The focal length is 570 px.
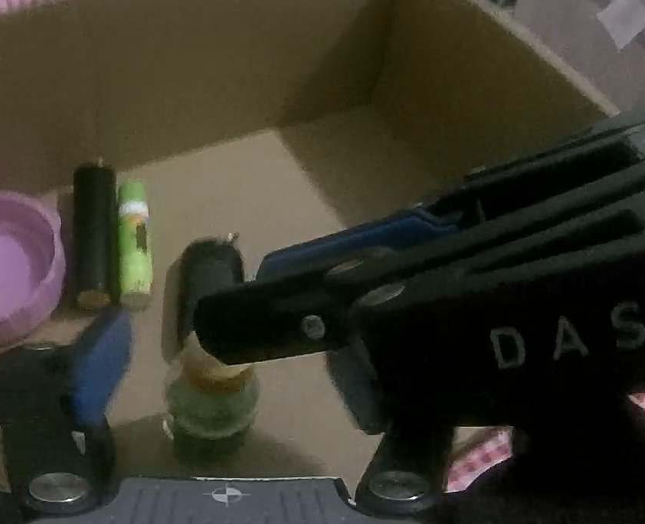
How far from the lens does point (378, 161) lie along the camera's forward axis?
1.089ft

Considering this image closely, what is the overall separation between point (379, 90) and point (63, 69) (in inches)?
7.65

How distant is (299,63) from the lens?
301mm

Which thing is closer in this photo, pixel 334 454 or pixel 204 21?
pixel 334 454

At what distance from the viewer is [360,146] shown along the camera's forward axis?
1.104 ft

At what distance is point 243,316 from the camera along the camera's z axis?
124mm

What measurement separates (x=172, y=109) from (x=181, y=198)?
0.150ft

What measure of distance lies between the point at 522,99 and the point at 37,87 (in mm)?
223

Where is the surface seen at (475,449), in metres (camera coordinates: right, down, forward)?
(0.067, 0.081, 0.234)

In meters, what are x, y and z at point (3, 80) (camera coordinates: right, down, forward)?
(-0.136, -0.076, 0.211)

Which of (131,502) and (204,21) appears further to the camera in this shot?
(204,21)

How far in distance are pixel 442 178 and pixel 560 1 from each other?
1.597 ft

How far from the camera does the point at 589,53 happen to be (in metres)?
0.64

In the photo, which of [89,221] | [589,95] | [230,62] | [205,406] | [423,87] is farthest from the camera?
[423,87]

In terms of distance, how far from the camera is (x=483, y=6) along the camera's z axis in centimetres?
25.2

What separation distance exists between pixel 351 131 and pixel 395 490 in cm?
29.4

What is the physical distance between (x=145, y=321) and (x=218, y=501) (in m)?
0.19

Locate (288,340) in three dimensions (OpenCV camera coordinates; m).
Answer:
(-0.007, 0.016, 0.117)

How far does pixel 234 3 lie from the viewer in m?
0.25

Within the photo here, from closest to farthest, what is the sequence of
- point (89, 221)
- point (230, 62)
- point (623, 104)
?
point (89, 221) → point (230, 62) → point (623, 104)

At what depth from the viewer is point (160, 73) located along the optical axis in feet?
0.84

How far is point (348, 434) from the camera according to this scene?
232 mm
